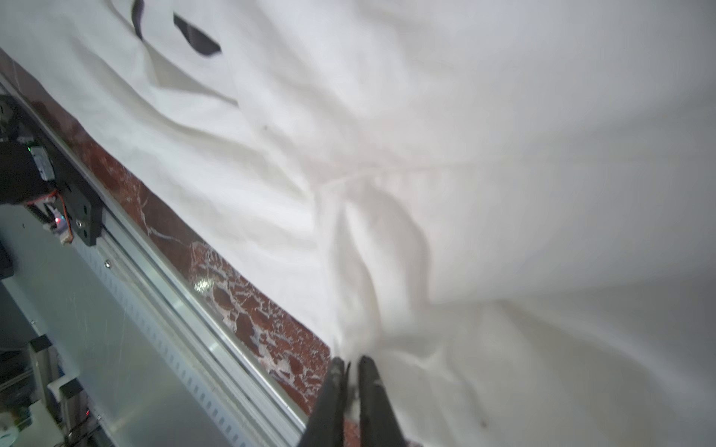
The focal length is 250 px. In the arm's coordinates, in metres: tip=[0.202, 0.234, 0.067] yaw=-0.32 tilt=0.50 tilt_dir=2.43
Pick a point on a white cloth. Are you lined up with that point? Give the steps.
White cloth: pixel (443, 170)
Going straight down, the gripper lands at: (390, 294)
Gap right in the picture ≈ 0.023 m
Gap up in the picture ≈ 0.065 m
Picture right, in the arm's axes = (cos(yaw), sin(yaw)) = (cos(-0.32), sin(-0.32)) = (0.949, -0.315)
Picture up, in the arm's axes = (-sin(yaw), cos(yaw)) = (0.315, 0.949)
Move = gap right × picture right + gap up × picture up = 0.023 × (0.949, -0.315) + 0.065 × (0.315, 0.949) = (0.042, 0.054) m
New position = tip + move = (0.202, 0.234) + (0.042, 0.054) = (0.244, 0.288) m
Length of the move = √(0.042² + 0.054²) = 0.068 m
Lined up (within 0.02 m)? 0.068 ≥ 0.02, so no
